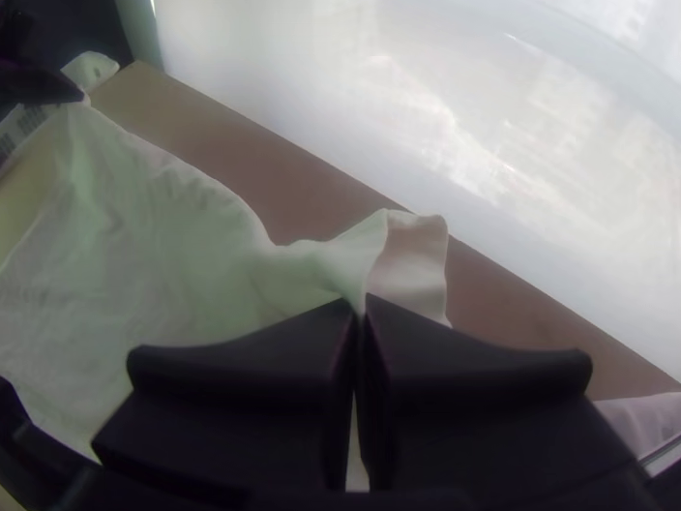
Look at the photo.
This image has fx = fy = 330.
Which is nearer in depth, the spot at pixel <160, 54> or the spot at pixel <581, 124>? The spot at pixel <581, 124>
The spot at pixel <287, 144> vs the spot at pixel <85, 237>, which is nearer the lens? The spot at pixel <85, 237>
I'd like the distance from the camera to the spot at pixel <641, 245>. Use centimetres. 35.8 centimetres
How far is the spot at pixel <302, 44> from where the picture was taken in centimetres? 54.8 centimetres
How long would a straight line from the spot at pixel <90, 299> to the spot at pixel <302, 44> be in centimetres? 56.5 centimetres
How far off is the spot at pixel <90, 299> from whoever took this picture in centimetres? 28.1 centimetres
